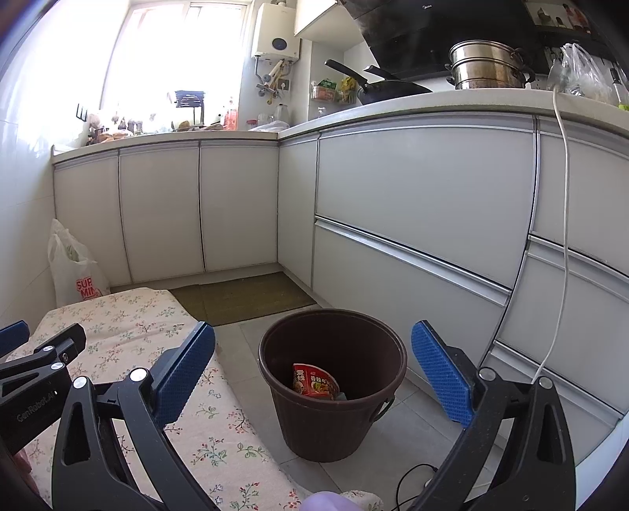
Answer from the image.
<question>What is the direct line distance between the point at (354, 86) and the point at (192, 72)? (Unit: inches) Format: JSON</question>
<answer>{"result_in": 45.6}</answer>
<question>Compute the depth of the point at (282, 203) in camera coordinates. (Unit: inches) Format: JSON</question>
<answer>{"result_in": 46.6}</answer>
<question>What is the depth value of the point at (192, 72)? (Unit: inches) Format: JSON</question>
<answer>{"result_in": 47.2}</answer>
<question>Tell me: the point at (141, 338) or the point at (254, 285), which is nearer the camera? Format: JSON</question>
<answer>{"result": "point at (141, 338)"}</answer>
